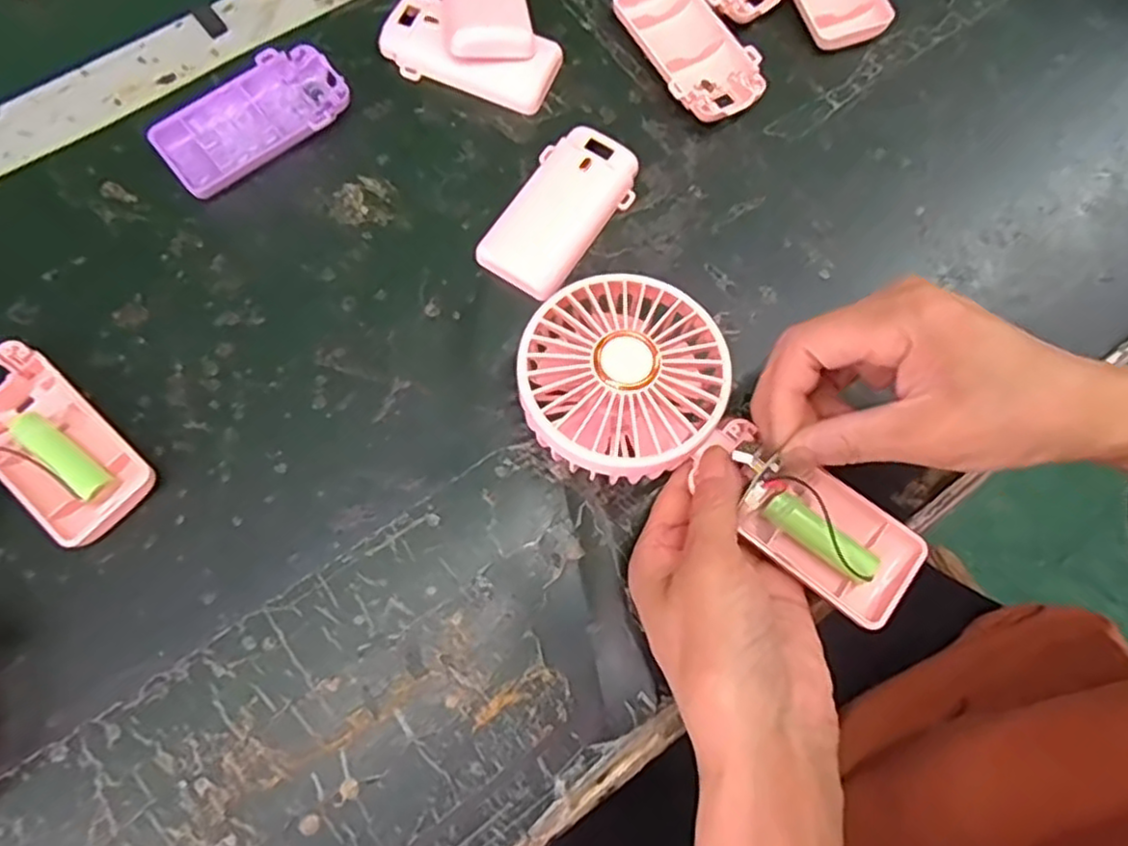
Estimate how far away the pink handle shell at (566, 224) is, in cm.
35.0
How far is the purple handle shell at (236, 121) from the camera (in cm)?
36.0
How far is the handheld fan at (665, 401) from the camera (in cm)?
28.6
